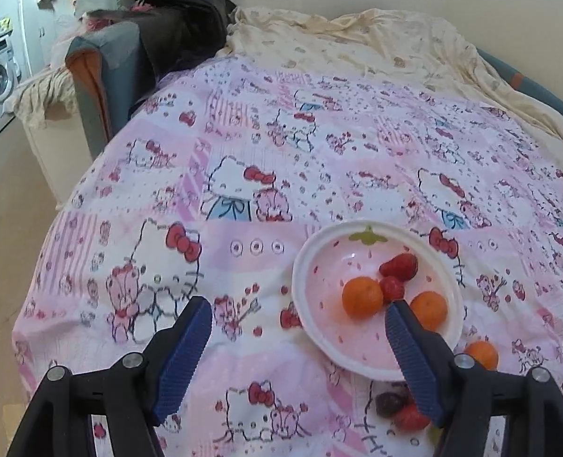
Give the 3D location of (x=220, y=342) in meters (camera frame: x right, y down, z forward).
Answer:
(-0.056, 0.102, 0.242)

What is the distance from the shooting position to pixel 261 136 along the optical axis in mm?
459

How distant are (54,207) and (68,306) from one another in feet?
2.69

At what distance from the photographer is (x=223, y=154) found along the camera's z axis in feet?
1.36

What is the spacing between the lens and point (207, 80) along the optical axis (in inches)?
19.50

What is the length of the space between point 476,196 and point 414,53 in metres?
1.04

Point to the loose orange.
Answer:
(481, 354)

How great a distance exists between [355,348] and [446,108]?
30.26 inches

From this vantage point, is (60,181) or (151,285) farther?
(60,181)

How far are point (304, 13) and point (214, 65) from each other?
1036mm

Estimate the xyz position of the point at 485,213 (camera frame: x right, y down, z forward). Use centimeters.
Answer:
(33.3, -2.5, 38.8)

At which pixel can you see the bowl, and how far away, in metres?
[329,349], 0.237 metres

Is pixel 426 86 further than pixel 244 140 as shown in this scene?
Yes

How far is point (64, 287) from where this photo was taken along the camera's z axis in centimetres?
23.7

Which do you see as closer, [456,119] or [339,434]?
[339,434]

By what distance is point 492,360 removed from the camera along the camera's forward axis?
0.696 ft

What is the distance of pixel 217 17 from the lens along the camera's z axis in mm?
858

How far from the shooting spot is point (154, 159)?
359 millimetres

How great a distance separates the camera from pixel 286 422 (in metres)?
0.20
